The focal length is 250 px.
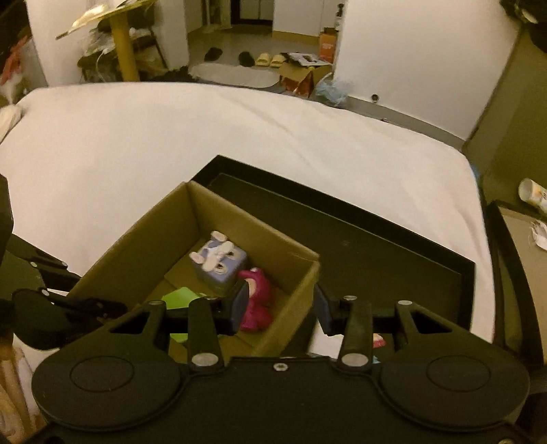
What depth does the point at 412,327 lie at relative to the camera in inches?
2.60

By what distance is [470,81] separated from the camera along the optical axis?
36.27 inches

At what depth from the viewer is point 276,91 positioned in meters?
1.36

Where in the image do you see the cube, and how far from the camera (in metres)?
(221,265), 0.252 metres

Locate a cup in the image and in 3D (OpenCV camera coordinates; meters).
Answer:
(181, 297), at (-0.091, 0.068, 0.217)

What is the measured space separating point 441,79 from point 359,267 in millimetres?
1335

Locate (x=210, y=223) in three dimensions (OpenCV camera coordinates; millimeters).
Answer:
(-77, -1, 272)

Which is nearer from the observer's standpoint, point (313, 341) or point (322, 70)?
point (313, 341)

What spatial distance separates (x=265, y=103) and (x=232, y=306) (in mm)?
511

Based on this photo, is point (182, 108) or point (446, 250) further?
point (182, 108)

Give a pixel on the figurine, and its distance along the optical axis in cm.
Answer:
[258, 299], 24.4 cm

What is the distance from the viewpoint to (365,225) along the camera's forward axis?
1.105 feet

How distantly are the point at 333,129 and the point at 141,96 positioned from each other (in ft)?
1.63

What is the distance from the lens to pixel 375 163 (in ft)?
1.39

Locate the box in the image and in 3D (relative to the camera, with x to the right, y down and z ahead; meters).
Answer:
[137,246], at (-0.141, 0.022, 0.223)

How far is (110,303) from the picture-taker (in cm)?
20.6

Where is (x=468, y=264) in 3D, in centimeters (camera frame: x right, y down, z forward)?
(27.0, 5.8, 28.9)

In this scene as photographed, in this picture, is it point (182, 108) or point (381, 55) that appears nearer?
point (182, 108)

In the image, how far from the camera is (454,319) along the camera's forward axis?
10.49 inches

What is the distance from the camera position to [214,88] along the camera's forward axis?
1.799 feet

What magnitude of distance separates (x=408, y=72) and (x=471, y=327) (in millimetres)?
1330
